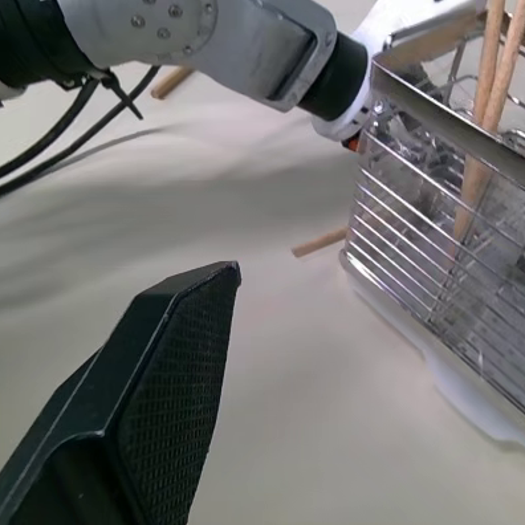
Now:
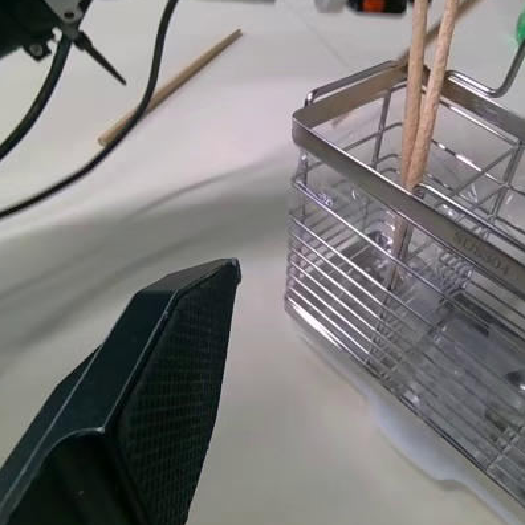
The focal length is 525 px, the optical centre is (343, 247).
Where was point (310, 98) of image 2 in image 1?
[389, 42]
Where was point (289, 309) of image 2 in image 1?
[347, 264]
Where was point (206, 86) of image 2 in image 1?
hidden
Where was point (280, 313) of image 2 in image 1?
[336, 269]
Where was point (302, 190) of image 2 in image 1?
[375, 138]
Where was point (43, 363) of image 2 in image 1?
[103, 309]
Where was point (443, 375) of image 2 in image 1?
[512, 334]
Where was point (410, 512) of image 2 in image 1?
[470, 470]
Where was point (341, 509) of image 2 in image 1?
[401, 463]
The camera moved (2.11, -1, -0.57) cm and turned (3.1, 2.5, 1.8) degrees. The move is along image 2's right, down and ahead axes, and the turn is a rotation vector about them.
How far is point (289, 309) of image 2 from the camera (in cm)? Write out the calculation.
In image 1: (347, 264)
Lens distortion: small
Without the rotation = (347, 264) rotated by (-3.1, -2.5, -1.8) degrees = (325, 293)
Parallax in x = 325 − 289 = 36 px
Pixels from centre = 325 − 343 = -18 px
Depth = (focal length × move right − pixels from centre × move ahead) ÷ parallax = (525 × 2.11 − (-18) × (-0.57)) ÷ 36 = (1107.75 − 10.26) ÷ 36 = 1097.49 ÷ 36 = 30.5 cm
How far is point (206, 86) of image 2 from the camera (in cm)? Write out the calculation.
In image 1: hidden, so can't triangulate
Depth by eye ≈ 48.3 cm
